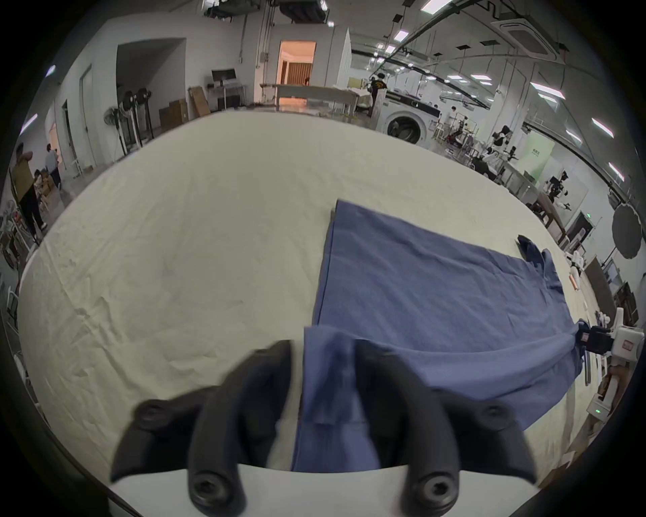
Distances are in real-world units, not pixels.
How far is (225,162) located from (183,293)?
0.275 metres

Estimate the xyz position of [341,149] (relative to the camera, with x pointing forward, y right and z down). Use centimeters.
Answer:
(42.3, 4.3, -27.2)

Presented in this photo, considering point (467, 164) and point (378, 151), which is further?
point (467, 164)

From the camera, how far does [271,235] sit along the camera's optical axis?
20.1 centimetres

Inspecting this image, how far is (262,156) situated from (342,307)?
1.093ft

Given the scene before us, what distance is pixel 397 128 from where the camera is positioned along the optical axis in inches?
62.27

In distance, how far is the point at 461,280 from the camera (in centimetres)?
20.3

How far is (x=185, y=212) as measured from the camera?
0.669 feet

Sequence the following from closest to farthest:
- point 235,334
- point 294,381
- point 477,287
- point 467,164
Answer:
point 294,381 < point 235,334 < point 477,287 < point 467,164

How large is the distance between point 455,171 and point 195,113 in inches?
221.56

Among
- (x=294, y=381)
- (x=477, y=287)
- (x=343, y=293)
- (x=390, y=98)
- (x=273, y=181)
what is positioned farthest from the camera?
(x=390, y=98)

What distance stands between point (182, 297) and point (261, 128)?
1.867 ft

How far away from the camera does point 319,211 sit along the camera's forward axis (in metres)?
0.240

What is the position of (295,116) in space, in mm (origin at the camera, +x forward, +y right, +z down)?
(664, -122, -607)

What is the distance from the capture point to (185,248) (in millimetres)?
171

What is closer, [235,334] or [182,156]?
[235,334]

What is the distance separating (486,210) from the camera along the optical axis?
38.6 centimetres

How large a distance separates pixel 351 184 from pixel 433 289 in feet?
0.691

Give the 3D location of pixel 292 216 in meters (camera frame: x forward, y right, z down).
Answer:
(0.226, -0.037, -0.052)

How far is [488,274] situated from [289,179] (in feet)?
1.132

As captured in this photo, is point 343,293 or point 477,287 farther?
point 477,287

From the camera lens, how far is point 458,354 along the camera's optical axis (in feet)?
0.428

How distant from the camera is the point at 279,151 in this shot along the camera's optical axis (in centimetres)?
36.1
